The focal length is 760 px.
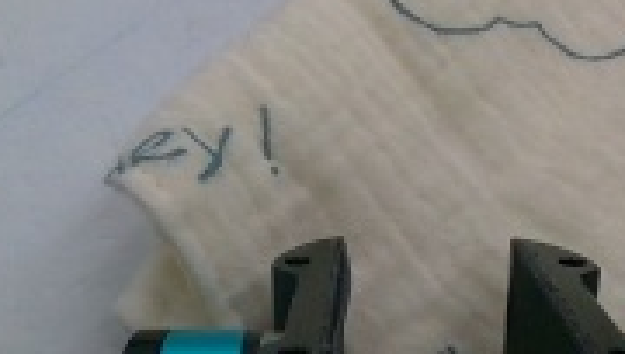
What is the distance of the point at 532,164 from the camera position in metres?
0.118

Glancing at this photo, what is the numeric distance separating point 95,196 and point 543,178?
0.073 metres

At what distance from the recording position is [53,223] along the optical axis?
125 millimetres

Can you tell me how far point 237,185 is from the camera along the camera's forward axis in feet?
0.335

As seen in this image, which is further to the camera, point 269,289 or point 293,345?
point 269,289

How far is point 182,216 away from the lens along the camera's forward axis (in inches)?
3.87

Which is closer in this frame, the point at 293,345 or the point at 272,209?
the point at 293,345

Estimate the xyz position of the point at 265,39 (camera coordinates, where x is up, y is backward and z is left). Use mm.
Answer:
(20, -115, 7)

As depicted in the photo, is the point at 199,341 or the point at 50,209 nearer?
the point at 199,341

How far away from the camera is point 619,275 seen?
0.355 ft

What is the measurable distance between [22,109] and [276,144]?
56 mm

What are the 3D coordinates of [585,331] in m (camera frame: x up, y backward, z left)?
(-0.016, -0.074, -0.028)

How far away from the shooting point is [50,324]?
0.381 ft

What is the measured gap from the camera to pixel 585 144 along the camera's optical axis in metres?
0.122

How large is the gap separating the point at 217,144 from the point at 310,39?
25 mm

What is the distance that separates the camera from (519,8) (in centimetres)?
13.4

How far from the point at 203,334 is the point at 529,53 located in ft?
0.257

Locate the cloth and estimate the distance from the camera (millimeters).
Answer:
(435, 168), 112 millimeters
